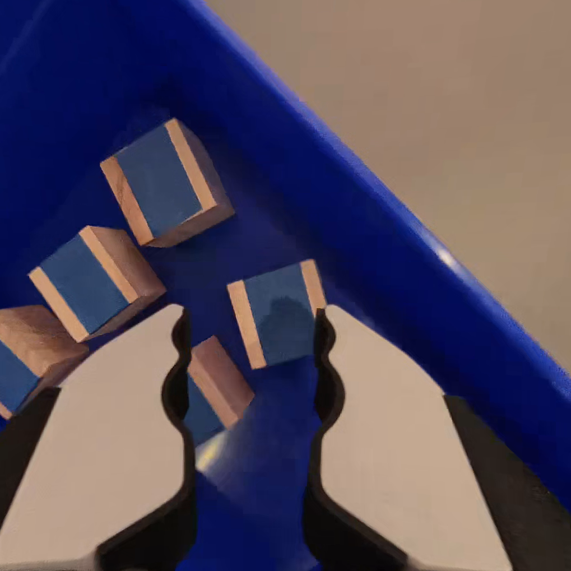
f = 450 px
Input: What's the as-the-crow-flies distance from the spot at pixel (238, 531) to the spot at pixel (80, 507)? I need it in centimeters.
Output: ~20.6 cm.
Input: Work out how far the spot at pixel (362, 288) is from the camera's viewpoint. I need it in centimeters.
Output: ~22.6 cm.
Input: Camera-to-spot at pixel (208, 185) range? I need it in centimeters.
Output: ~19.2 cm.
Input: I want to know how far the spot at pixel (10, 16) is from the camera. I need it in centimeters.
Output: ~15.0 cm.
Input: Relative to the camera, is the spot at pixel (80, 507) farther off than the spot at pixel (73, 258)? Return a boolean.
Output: False
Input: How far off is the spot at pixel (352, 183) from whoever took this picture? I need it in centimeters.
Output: ~13.2 cm.
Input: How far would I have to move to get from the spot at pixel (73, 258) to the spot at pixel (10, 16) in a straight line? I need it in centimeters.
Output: ~8.9 cm.
